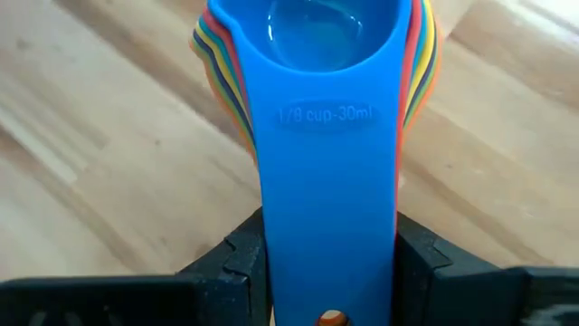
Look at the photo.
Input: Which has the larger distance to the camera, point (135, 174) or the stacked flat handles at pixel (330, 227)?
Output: point (135, 174)
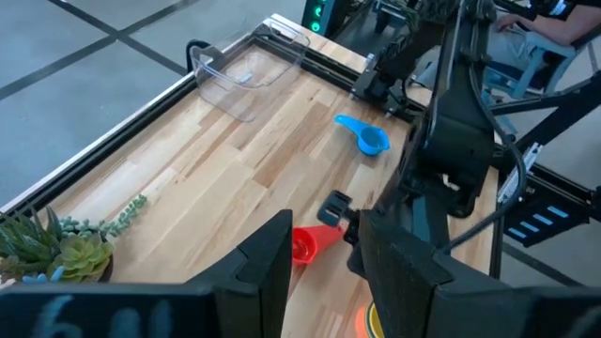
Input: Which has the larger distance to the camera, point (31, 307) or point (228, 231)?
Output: point (228, 231)
